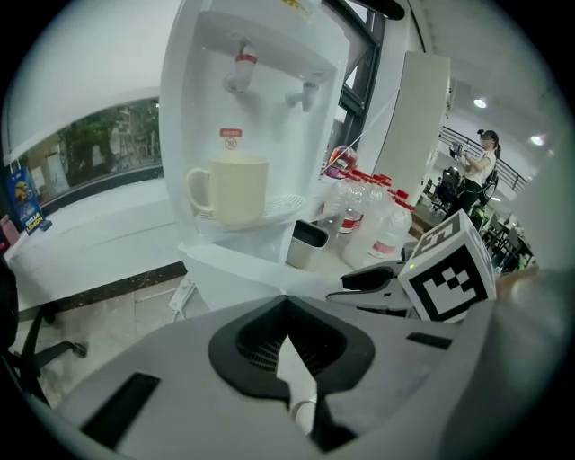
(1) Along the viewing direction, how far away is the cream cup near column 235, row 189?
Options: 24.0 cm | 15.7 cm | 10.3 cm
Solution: 15.7 cm
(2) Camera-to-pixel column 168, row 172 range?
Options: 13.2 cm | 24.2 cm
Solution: 13.2 cm
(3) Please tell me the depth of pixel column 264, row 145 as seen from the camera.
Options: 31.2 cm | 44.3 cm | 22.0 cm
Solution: 22.0 cm
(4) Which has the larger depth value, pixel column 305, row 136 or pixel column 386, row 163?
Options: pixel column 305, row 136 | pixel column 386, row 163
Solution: pixel column 386, row 163
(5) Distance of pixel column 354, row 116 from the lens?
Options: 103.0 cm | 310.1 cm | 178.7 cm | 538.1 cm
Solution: 103.0 cm
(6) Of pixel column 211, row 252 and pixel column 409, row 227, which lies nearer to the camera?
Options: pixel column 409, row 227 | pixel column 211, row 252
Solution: pixel column 211, row 252
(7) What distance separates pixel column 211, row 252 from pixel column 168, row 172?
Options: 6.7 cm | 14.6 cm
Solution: 14.6 cm
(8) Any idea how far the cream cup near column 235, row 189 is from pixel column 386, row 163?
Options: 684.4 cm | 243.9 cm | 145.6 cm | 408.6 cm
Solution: 145.6 cm
